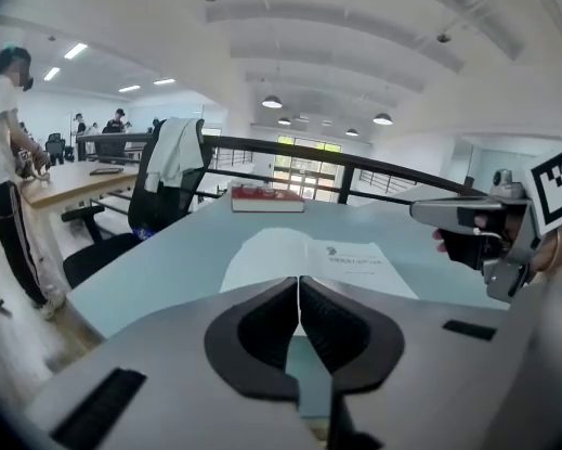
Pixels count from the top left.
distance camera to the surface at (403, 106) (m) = 3.52
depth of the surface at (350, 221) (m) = 0.58
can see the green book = no
